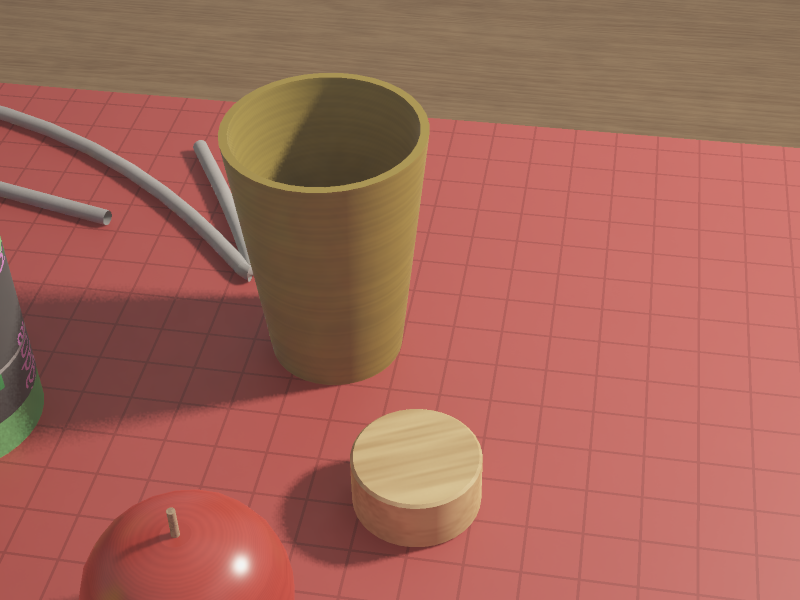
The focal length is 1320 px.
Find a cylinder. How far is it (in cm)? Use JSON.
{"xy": [416, 477], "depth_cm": 42.9}
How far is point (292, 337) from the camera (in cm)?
47.7
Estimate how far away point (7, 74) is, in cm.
223.1
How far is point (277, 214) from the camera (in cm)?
43.0
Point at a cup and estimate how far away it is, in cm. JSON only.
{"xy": [334, 234], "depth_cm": 43.3}
